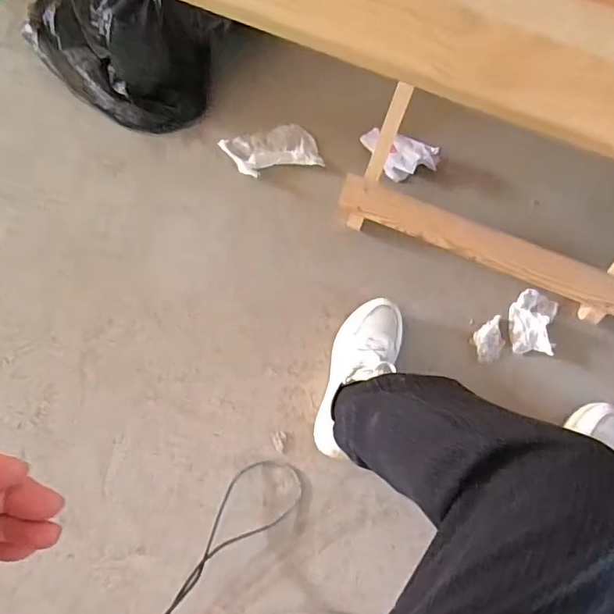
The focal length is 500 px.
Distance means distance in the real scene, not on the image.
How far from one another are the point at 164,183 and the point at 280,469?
20.34 inches

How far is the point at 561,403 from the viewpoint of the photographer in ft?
2.650

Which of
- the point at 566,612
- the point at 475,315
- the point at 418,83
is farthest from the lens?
the point at 475,315

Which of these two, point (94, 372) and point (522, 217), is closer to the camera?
point (94, 372)

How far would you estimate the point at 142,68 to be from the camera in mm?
825

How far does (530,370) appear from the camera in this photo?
0.822 m

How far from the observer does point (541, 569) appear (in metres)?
0.298

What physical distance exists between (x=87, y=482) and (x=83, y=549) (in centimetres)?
9.1

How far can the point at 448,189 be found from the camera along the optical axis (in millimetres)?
919

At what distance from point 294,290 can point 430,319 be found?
22.9 centimetres

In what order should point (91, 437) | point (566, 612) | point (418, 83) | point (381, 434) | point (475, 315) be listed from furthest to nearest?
1. point (475, 315)
2. point (91, 437)
3. point (381, 434)
4. point (418, 83)
5. point (566, 612)

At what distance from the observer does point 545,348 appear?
818mm

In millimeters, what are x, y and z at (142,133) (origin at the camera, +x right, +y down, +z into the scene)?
(-290, -307, 891)

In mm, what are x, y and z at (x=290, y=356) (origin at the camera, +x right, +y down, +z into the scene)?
(-27, 80, 813)

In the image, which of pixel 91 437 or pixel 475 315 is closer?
pixel 91 437

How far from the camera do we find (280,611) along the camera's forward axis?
0.721 meters

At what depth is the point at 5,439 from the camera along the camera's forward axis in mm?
755

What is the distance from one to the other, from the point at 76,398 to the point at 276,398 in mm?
309

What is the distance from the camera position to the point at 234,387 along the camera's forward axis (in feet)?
2.621

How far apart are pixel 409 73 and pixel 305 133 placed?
0.584 meters

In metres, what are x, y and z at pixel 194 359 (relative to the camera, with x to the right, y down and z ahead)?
(-0.179, 0.084, 0.807)

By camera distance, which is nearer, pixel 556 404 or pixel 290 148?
pixel 556 404

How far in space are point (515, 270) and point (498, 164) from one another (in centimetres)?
20.8
